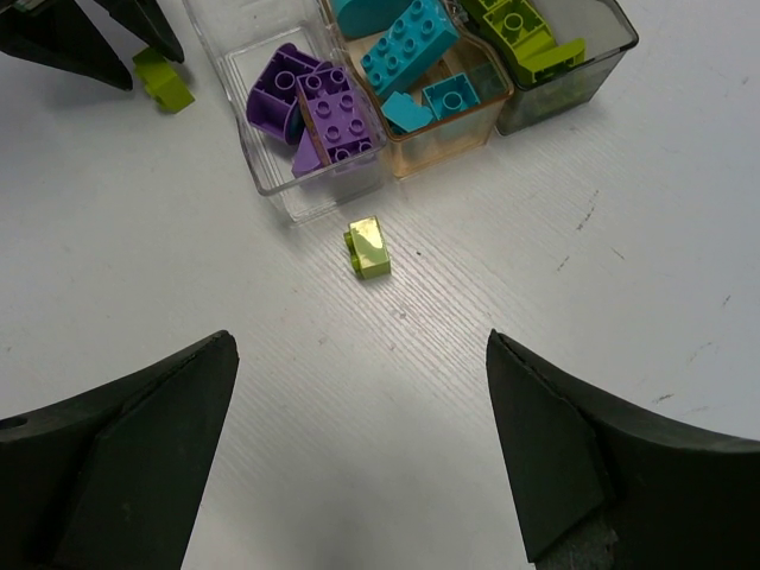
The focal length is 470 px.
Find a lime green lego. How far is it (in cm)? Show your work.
Pixel: (164, 86)
Edge pixels: (146, 92), (175, 70)
Size in the image = √((175 - 146)² + (92 - 70)²) = 36 px
Real size ≈ 2.5 cm
Depth = focal length · real size / size in the image = 470 · 2.5 / 36 = 32.6 cm
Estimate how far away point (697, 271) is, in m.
0.313
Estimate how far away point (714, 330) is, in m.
0.305
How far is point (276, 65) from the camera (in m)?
0.305
